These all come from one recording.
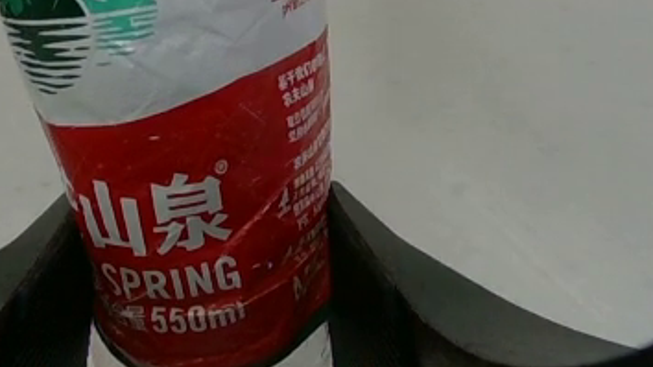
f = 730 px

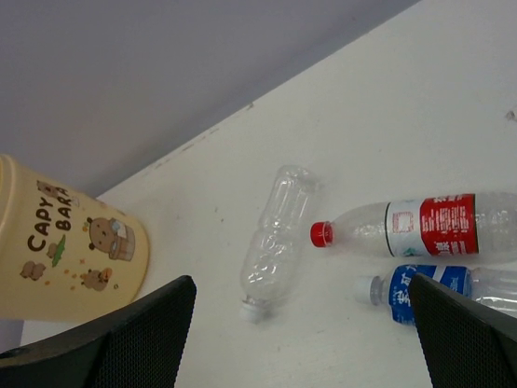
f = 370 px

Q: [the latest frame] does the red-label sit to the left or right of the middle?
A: right
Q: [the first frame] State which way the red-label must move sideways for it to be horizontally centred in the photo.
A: right
